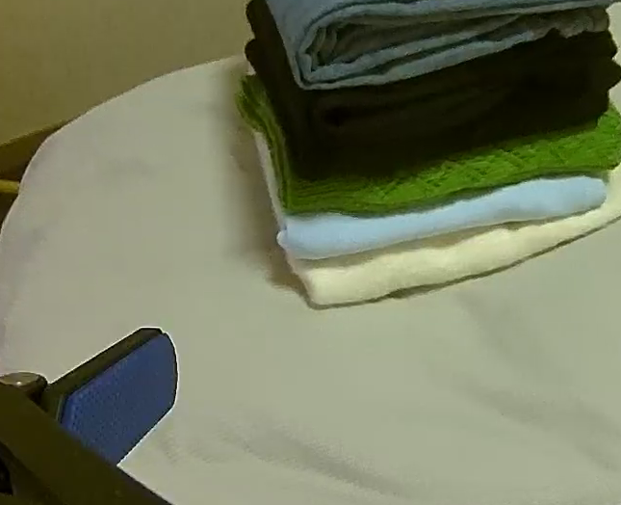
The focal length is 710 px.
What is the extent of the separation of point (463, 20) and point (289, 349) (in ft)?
0.903

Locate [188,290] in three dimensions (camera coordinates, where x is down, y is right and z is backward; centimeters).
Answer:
(3.2, -10.2, -60.3)

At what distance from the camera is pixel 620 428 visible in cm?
47.1

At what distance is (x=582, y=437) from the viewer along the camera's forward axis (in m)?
0.479

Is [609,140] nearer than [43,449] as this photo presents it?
No

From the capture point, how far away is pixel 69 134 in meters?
0.773

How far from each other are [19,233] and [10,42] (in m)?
0.998

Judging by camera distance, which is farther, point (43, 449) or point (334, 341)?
point (334, 341)

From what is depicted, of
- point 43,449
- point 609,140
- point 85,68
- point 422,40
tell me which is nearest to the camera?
point 43,449

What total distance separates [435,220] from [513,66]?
13.7 centimetres

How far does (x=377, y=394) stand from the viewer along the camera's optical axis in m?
0.526

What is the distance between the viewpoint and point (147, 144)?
71.8 cm

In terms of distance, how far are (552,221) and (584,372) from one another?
0.134 meters

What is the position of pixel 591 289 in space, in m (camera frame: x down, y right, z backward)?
(0.032, 0.221, -0.548)

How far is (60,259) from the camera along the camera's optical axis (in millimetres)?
655

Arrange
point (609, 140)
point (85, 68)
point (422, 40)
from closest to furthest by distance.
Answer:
1. point (422, 40)
2. point (609, 140)
3. point (85, 68)

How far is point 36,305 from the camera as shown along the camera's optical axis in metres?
0.628

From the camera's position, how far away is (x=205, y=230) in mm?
639

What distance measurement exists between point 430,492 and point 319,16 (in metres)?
0.315

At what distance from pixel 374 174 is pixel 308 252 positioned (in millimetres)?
77

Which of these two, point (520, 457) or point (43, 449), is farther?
point (520, 457)

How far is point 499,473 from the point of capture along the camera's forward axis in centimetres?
47.7

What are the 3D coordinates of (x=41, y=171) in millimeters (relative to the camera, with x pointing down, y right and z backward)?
(-86, -304, -778)
